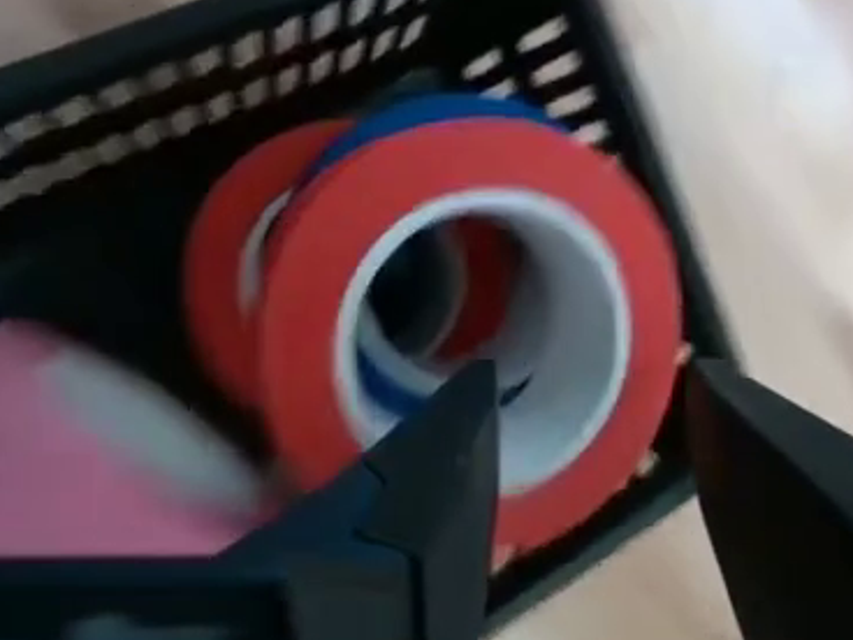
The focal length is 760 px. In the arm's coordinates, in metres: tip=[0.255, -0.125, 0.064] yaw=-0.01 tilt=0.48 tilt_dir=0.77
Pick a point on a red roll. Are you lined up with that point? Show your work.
Red roll: pixel (474, 323)
Where the gripper would land: (543, 374)
Gap right in the image ~ -0.009 m
Gap up in the image ~ 0.008 m
Image right, in the arm's axes = (cos(yaw), sin(yaw)) = (cos(-0.01), sin(-0.01)) = (1.000, -0.010)
Image up, in the arm's axes = (-sin(yaw), cos(yaw)) = (0.010, 1.000)
Move = gap right * image right + gap up * image up = -0.009 * (1.000, -0.010) + 0.008 * (0.010, 1.000) = (-0.009, 0.008) m
Target = tip + move = (0.255, -0.125) + (-0.009, 0.008) = (0.246, -0.117) m
Distance to move = sqrt((-0.009)**2 + 0.008**2) = 0.012 m
Lined up (within 0.02 m)? 0.012 < 0.02, so yes
